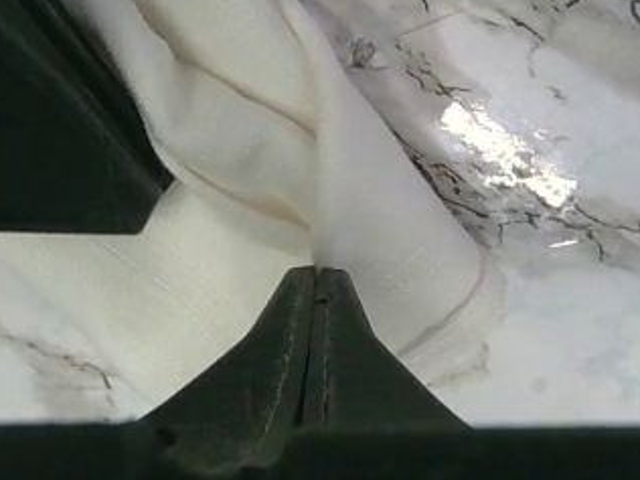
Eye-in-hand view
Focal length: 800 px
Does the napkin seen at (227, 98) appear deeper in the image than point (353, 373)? yep
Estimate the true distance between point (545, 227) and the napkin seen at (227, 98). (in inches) 3.0 inches
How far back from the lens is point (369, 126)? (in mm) 152 millimeters
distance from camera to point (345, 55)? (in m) 0.156 meters
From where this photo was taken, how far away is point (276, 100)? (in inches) 5.8 inches
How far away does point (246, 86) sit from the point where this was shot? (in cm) 14.7 centimeters
